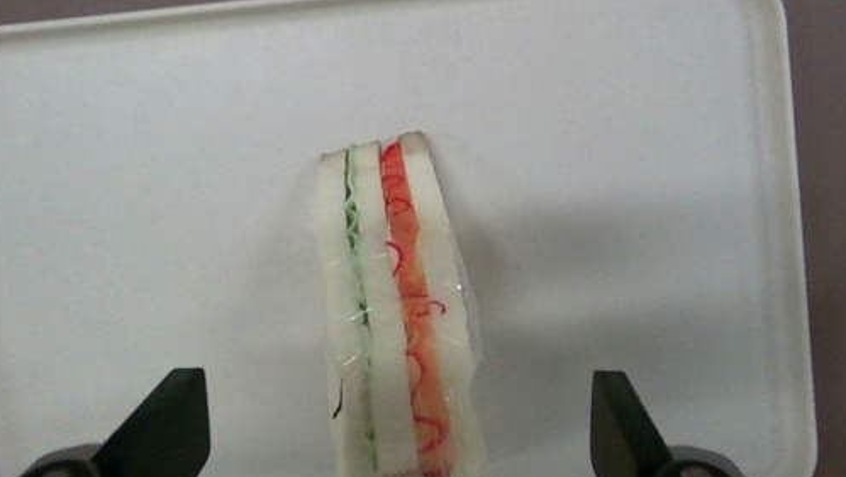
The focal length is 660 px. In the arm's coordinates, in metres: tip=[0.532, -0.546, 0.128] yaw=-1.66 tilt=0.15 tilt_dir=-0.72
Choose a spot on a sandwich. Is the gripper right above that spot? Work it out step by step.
Sandwich: at (400, 340)
Spot straight below the gripper: (401, 311)
Gap right in the picture ~ 0.000 m
Gap up in the picture ~ -0.008 m
Picture right, in the arm's axes = (cos(yaw), sin(yaw)) = (cos(-1.66), sin(-1.66)) = (-0.089, -0.996)
Picture up, in the arm's axes = (-sin(yaw), cos(yaw)) = (0.996, -0.089)
Move = gap right * picture right + gap up * picture up = 0.000 * (-0.089, -0.996) + (-0.008) * (0.996, -0.089) = (-0.008, 0.001) m
Target = tip + move = (0.532, -0.546) + (-0.008, 0.001) = (0.524, -0.545) m
Length of the move = sqrt((-0.008)**2 + 0.001**2) = 0.008 m
Lined up (within 0.02 m)? 0.008 < 0.02, so yes
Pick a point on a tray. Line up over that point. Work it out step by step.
Tray: at (129, 180)
Spot straight below the gripper: (401, 311)
Gap right in the picture ~ -0.114 m
Gap up in the picture ~ 0.044 m
Picture right, in the arm's axes = (cos(yaw), sin(yaw)) = (cos(-1.66), sin(-1.66)) = (-0.089, -0.996)
Picture up, in the arm's axes = (-sin(yaw), cos(yaw)) = (0.996, -0.089)
Move = gap right * picture right + gap up * picture up = -0.114 * (-0.089, -0.996) + 0.044 * (0.996, -0.089) = (0.054, 0.110) m
Target = tip + move = (0.532, -0.546) + (0.054, 0.110) = (0.586, -0.436) m
Length of the move = sqrt(0.054**2 + 0.110**2) = 0.123 m
Already lined up (within 0.02 m)? 0.123 >= 0.02, so no
